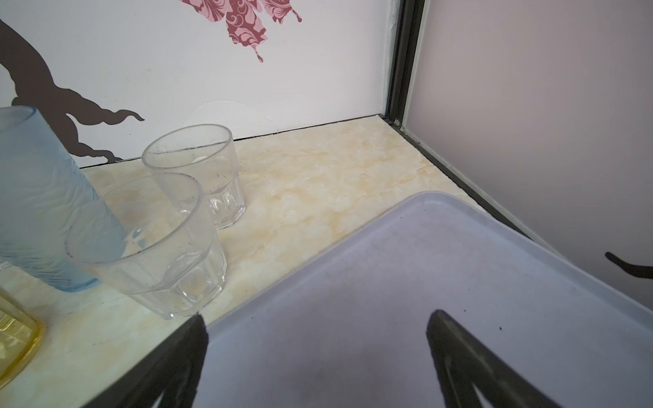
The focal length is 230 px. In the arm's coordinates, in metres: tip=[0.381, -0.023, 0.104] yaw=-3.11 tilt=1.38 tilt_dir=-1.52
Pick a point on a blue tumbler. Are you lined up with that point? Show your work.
Blue tumbler: pixel (46, 189)
Where the gripper would land, going straight down: (324, 390)
Gap right in the image ≈ -0.200 m
Gap up in the image ≈ 0.094 m
Image right, in the arm's axes = (cos(yaw), sin(yaw)) = (cos(-3.11), sin(-3.11)) = (-1.000, -0.032)
Image up, in the arm's axes = (-sin(yaw), cos(yaw)) = (0.032, -1.000)
Move = gap right * image right + gap up * image up = -0.200 * (-1.000, -0.032) + 0.094 * (0.032, -1.000) = (0.203, -0.088) m
New position = tip + move = (0.381, -0.023) + (0.203, -0.088) = (0.584, -0.111) m
Length of the move = sqrt(0.203^2 + (-0.088)^2) = 0.221 m
Lined up (within 0.02 m)? 0.221 >= 0.02, so no
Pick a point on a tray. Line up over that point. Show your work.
Tray: pixel (325, 342)
Where the gripper would land, going straight down: (324, 390)
Gap right in the image ≈ 0.001 m
Gap up in the image ≈ 0.027 m
Image right, in the arm's axes = (cos(yaw), sin(yaw)) = (cos(-3.11), sin(-3.11)) = (-1.000, -0.032)
Image up, in the arm's axes = (-sin(yaw), cos(yaw)) = (0.032, -1.000)
Move = gap right * image right + gap up * image up = 0.001 * (-1.000, -0.032) + 0.027 * (0.032, -1.000) = (0.000, -0.027) m
New position = tip + move = (0.381, -0.023) + (0.000, -0.027) = (0.381, -0.050) m
Length of the move = sqrt(0.000^2 + (-0.027)^2) = 0.027 m
Lined up before the move (within 0.02 m)? 0.027 >= 0.02, so no
